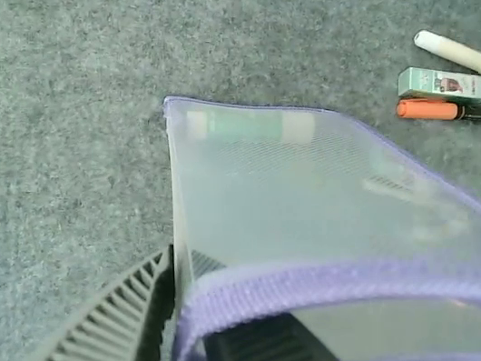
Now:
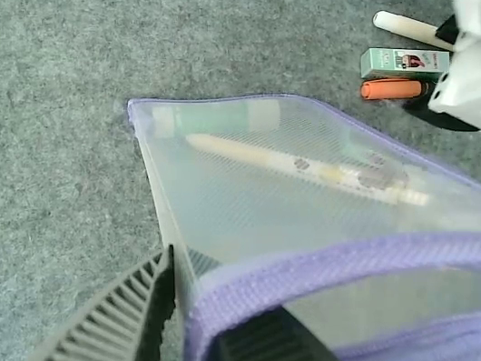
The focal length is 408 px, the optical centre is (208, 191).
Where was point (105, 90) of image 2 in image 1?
[145, 87]
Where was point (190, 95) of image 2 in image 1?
[227, 99]
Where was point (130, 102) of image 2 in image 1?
[166, 99]
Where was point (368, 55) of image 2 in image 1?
[408, 74]
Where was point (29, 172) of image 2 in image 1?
[64, 161]
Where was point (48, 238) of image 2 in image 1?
[77, 228]
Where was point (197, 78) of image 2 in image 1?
[235, 82]
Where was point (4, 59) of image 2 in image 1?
[48, 48]
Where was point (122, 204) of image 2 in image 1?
[152, 200]
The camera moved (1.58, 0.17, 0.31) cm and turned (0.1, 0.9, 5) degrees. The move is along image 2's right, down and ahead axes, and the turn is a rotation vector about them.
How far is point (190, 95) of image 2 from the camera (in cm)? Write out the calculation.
Same point in image 1: (227, 99)
Lens distortion: small
With the camera's turn undone = (227, 99) rotated by (-0.1, -0.9, -5) degrees = (213, 99)
Shift in x = 213 - 190 = 23 px
Pixels from centre = 213 - 208 = 5 px
Depth = (focal length * move right - pixels from centre * move ahead) / shift = (408 * 1.58 - 5 * 0.31) / 23 = (644.64 - 1.55) / 23 = 643.09 / 23 = 28.0 cm
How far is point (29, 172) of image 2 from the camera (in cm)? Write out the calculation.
Same point in image 1: (64, 161)
Lens distortion: small
With the camera's turn undone = (64, 161) rotated by (-0.1, -0.9, -5) degrees = (55, 175)
Shift in x = 55 - 29 = 26 px
Pixels from centre = 55 - 208 = -153 px
Depth = (focal length * move right - pixels from centre * move ahead) / shift = (408 * 1.58 - (-153) * 0.31) / 26 = (644.64 - (-47.43)) / 26 = 692.07 / 26 = 26.6 cm
